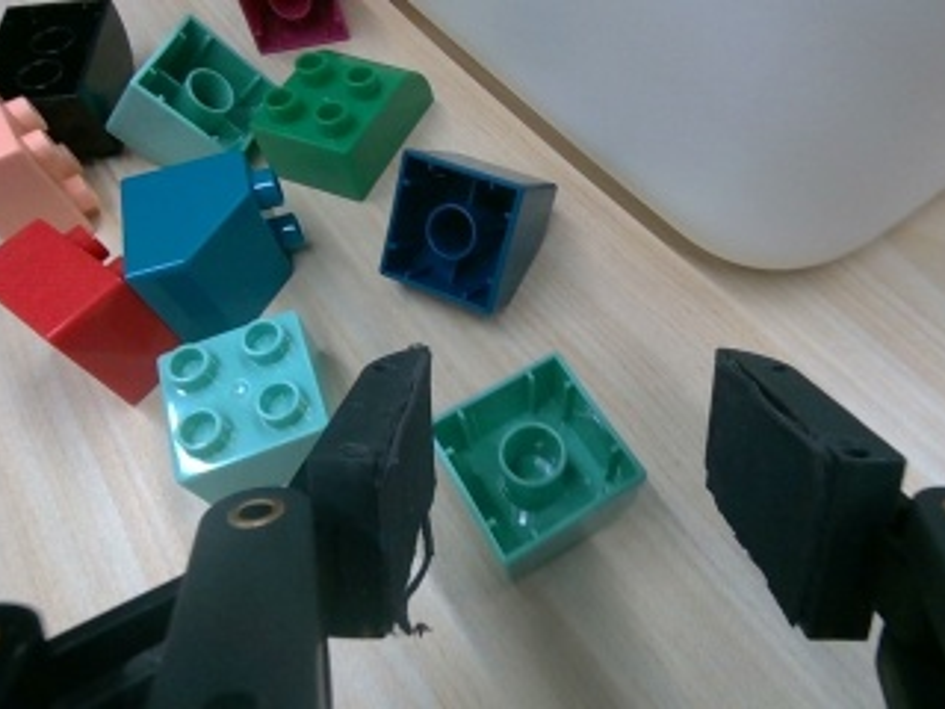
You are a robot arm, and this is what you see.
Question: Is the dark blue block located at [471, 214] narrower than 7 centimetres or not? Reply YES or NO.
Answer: YES.

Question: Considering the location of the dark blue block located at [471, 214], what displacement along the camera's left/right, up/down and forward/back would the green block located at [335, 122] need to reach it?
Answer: Right: 3.7 centimetres; down: 2.8 centimetres; back: 1.6 centimetres.

